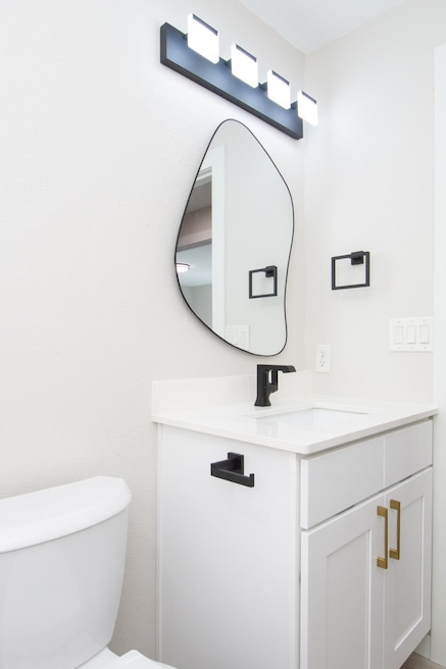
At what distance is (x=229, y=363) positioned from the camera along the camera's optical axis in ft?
5.47

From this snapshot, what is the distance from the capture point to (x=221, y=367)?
1643 mm

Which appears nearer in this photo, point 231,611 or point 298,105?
point 231,611

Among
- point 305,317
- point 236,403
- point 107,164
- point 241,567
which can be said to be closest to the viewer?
point 241,567

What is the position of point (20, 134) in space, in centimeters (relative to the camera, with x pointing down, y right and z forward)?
(-49, -50, 119)

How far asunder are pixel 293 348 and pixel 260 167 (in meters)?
0.73

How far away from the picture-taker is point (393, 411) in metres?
1.55

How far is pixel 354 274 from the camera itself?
1.86 metres

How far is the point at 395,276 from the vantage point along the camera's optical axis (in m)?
1.73

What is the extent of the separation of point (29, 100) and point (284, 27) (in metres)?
1.19

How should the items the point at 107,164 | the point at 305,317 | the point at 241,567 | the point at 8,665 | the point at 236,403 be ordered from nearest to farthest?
the point at 8,665 < the point at 241,567 < the point at 107,164 < the point at 236,403 < the point at 305,317

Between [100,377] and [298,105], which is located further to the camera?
[298,105]

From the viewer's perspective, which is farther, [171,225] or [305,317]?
[305,317]

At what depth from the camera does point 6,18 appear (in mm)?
1176

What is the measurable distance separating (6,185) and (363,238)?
1.27 meters

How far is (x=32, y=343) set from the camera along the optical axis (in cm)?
119

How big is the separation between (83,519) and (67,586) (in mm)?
137

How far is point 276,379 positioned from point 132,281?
23.0 inches

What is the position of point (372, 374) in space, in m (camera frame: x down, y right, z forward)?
(0.16, 0.58, 1.79)

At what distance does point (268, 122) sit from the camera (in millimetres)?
1847

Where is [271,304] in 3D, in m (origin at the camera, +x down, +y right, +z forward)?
(-0.12, 0.19, 1.84)

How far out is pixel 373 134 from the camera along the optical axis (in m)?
1.82

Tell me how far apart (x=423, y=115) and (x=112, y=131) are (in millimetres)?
1096
